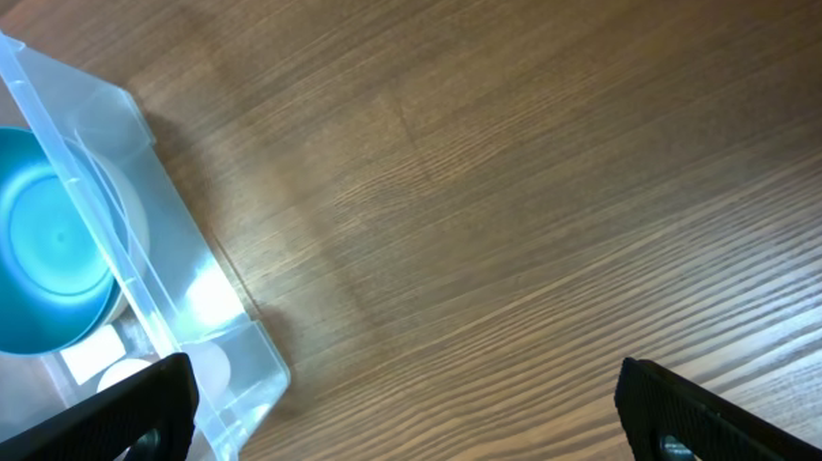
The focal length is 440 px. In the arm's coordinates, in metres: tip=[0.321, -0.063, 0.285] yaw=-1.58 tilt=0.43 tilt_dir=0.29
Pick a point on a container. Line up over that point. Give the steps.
Container: pixel (184, 316)
Spot straight below the gripper: (465, 247)
Gap right in the image ≈ -0.214 m
Gap up in the image ≈ -0.050 m
Image right, in the arm's axes = (cos(yaw), sin(yaw)) = (cos(-1.58), sin(-1.58)) = (-0.009, -1.000)
Image up, in the arm's axes = (-sin(yaw), cos(yaw)) = (1.000, -0.009)
Move = gap right × image right + gap up × image up = -0.214 × (-0.009, -1.000) + (-0.050) × (1.000, -0.009) = (-0.048, 0.214) m
New position = tip + move = (0.321, -0.063) + (-0.048, 0.214) = (0.273, 0.151) m
Length of the move = √((-0.048)² + 0.214²) = 0.219 m
Already lined up (within 0.02 m)? 0.219 ≥ 0.02, so no
